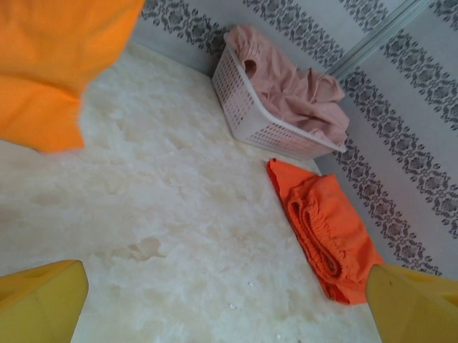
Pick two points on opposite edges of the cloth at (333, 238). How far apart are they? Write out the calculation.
Real span: about 30.4 cm
Edge pixels: (295, 167), (366, 299)
Span in the image = sqrt((366 - 295)^2 + (299 - 167)^2) = 150 px
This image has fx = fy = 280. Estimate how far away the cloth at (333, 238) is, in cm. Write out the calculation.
Distance = focal length * real span / span in the image = 280 * 30.4 / 150 = 56.7 cm
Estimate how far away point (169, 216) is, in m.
0.363
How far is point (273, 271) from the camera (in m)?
0.433
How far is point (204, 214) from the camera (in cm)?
40.6
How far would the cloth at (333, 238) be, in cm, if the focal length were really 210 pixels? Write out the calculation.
Distance = focal length * real span / span in the image = 210 * 30.4 / 150 = 42.6 cm
